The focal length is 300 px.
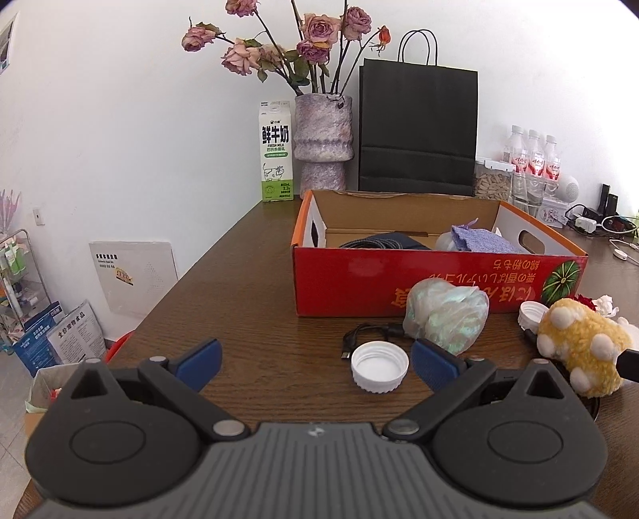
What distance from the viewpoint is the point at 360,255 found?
0.239 metres

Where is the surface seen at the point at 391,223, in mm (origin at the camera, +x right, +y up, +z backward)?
(119, 70, -462)

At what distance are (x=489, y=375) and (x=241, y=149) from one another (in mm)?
773

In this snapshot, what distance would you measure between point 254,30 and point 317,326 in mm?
740

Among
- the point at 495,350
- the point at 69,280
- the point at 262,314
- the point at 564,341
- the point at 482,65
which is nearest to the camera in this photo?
the point at 564,341

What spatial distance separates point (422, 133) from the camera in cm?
55.8

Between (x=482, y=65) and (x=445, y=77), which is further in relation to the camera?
(x=482, y=65)

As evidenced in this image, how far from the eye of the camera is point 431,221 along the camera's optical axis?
456 mm

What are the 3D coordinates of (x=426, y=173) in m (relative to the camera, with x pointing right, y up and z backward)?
(0.234, 0.202, -0.590)

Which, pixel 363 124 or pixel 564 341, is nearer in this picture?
pixel 564 341

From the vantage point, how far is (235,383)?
20.3cm

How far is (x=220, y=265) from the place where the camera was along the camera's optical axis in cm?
38.0

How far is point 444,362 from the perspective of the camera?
105mm

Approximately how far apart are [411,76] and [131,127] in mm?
791

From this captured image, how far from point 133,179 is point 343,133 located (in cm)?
67.1

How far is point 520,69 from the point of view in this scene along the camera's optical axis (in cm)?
51.8

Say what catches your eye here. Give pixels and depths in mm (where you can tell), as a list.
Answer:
- black paper bag [417,128]: 555 mm
- crumpled iridescent bag [445,315]: 202 mm
- white cap [380,367]: 199 mm
- milk carton [276,154]: 626 mm
- thin black cable [349,339]
- red cardboard box [360,280]: 251 mm

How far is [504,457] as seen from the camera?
4.2 cm
